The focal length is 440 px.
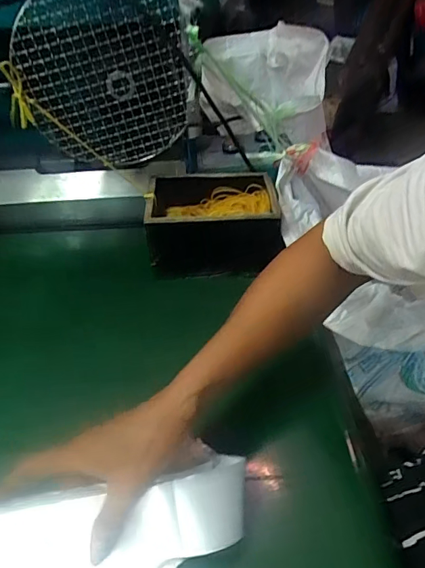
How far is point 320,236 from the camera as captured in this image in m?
0.408

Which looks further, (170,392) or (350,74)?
(350,74)

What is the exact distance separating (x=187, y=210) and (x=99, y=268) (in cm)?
17.1

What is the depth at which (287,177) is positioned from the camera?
1.983 feet

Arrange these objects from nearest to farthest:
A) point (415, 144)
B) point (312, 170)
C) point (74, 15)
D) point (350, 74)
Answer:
point (74, 15) < point (312, 170) < point (350, 74) < point (415, 144)

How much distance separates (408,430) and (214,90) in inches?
23.46

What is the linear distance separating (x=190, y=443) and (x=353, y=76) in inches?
58.08

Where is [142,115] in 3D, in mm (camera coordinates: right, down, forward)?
(-85, -205, 542)

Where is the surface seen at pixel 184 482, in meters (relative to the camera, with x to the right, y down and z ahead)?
(-0.022, 0.157, 0.351)

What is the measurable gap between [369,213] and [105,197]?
0.423 m

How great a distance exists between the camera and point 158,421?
1.133 feet

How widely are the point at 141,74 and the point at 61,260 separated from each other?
1.083 ft

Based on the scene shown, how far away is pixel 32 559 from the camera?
0.343 metres

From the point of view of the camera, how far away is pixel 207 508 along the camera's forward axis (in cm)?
35.0

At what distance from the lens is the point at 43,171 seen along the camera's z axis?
26.14 inches

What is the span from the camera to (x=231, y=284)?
617 millimetres

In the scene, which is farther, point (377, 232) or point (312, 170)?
point (312, 170)

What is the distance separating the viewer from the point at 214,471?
36.1 cm

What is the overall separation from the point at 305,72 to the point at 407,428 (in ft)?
2.093

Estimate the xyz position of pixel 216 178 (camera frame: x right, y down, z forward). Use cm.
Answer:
(0.5, -14.7, 62.3)

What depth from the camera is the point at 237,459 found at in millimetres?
379

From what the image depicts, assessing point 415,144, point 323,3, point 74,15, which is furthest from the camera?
point 415,144

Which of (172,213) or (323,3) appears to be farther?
(323,3)
